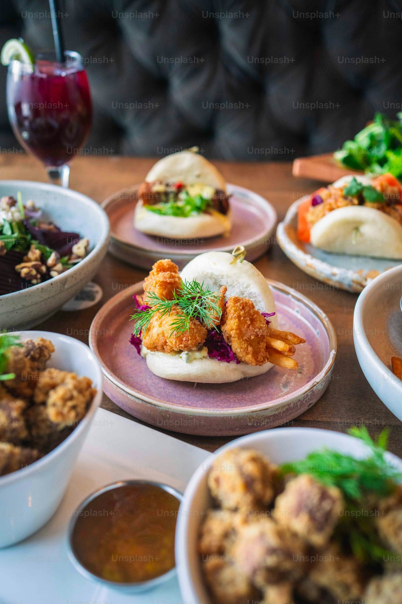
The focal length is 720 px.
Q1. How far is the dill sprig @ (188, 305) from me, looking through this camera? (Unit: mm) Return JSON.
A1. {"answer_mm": 565}

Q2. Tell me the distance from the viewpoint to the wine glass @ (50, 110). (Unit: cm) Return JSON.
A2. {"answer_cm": 74.7}

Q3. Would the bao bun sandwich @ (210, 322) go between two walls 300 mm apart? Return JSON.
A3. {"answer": true}

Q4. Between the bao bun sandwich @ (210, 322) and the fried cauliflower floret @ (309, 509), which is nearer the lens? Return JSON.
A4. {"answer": "fried cauliflower floret"}

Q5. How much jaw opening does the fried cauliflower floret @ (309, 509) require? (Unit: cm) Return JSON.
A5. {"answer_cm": 3.3}

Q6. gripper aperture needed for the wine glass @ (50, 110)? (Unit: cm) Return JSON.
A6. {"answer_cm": 8.7}

